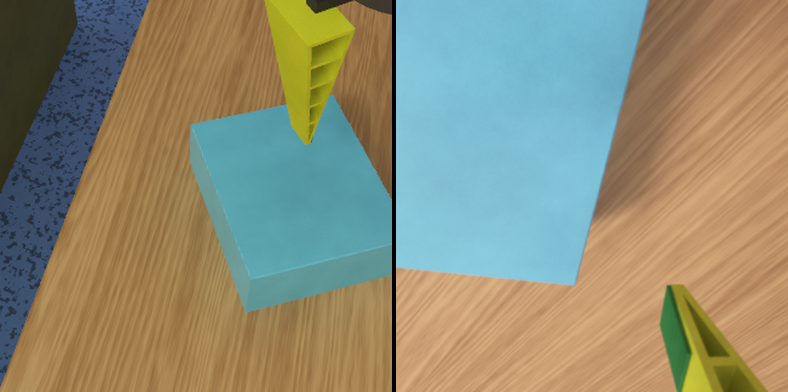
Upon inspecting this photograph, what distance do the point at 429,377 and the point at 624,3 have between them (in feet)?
0.924

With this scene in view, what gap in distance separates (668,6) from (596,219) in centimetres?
10.8

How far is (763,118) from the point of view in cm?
20.0

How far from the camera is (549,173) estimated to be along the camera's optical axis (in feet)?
0.513

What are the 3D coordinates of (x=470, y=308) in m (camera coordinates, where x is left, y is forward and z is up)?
(0.077, 0.253, -0.071)

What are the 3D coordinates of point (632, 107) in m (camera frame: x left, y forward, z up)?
(-0.018, 0.190, 0.041)

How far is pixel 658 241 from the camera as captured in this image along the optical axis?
0.776ft

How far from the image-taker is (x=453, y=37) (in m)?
0.126

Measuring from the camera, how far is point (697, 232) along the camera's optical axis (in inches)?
9.25

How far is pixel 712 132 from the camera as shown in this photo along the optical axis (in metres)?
0.201

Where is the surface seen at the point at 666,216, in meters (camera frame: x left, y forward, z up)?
(-0.040, 0.227, -0.011)

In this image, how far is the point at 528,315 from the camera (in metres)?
0.261

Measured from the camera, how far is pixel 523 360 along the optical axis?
28.6 cm

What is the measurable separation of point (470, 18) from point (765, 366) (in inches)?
12.05

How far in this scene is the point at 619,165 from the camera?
20.7cm

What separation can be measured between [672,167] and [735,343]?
6.10 inches
